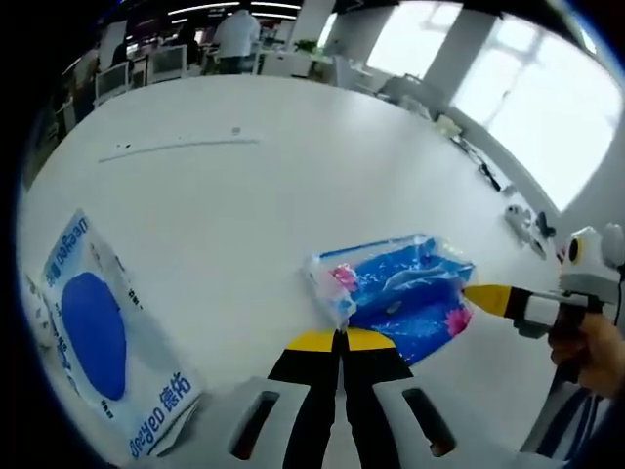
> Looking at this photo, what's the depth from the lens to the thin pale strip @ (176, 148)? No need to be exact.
approximately 206mm
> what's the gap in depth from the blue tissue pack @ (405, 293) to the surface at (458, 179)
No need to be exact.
approximately 313mm
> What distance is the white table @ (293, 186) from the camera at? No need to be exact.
approximately 223mm
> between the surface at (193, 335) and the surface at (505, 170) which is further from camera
the surface at (505, 170)
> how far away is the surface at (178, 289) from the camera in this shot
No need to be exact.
approximately 119mm
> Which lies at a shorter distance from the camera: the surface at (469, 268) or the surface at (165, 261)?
the surface at (165, 261)
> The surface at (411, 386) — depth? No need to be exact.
approximately 55mm
